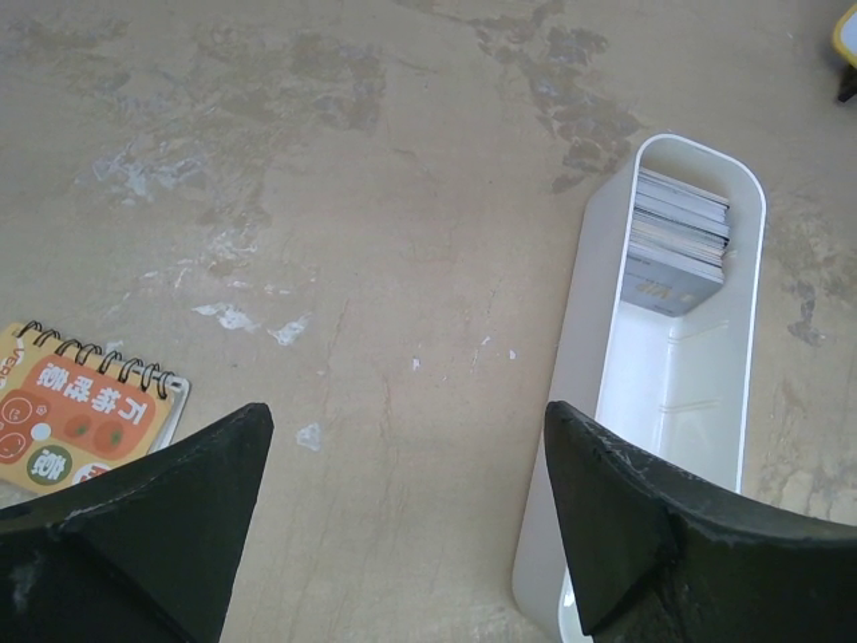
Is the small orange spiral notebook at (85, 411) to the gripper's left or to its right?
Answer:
left
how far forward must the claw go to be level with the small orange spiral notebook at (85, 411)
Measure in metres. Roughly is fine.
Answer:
~0.08 m
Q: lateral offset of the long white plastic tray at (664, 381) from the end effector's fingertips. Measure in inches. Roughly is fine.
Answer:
right by 7 in
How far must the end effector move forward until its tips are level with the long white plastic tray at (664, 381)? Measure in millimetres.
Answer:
~156 mm
